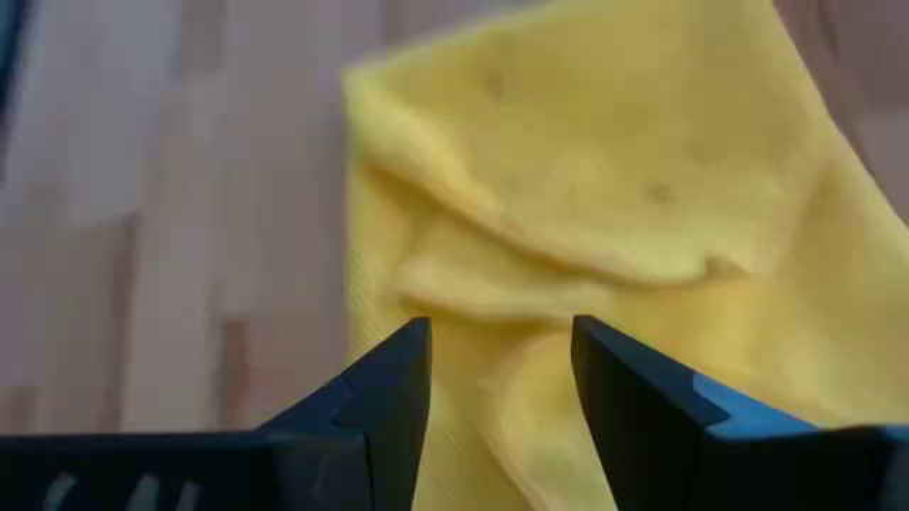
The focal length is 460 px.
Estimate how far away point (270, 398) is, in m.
0.17
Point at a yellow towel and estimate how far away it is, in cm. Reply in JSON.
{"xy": [607, 171], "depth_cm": 15.9}
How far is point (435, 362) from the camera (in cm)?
15.3
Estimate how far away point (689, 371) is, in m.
0.08
